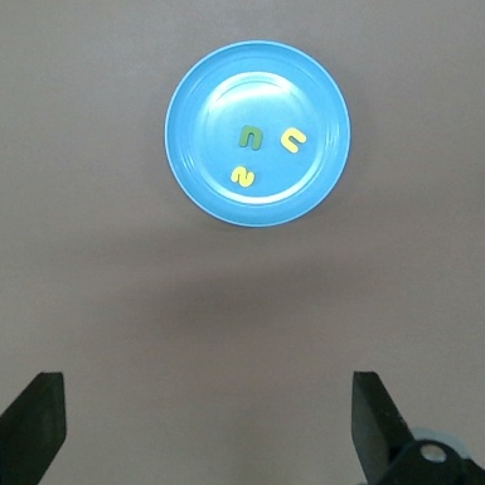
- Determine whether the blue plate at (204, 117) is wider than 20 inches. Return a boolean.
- False
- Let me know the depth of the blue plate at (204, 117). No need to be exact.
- 53 centimeters
